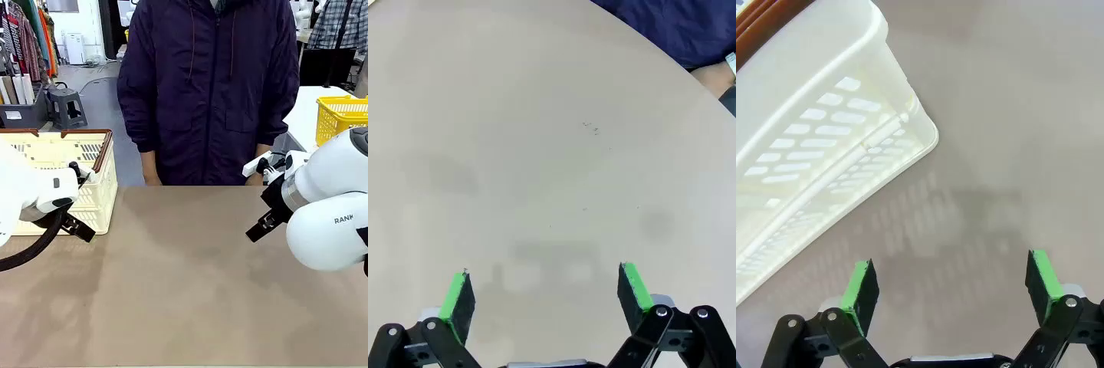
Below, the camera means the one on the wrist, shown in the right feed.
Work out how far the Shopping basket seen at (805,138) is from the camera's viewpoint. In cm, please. 13 cm
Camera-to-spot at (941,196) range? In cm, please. 25 cm
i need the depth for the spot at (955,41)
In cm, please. 27 cm
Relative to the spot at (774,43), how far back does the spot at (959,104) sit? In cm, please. 19 cm
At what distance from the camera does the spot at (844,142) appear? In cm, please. 15 cm
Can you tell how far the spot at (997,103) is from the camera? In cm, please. 25 cm
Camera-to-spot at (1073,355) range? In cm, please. 20 cm
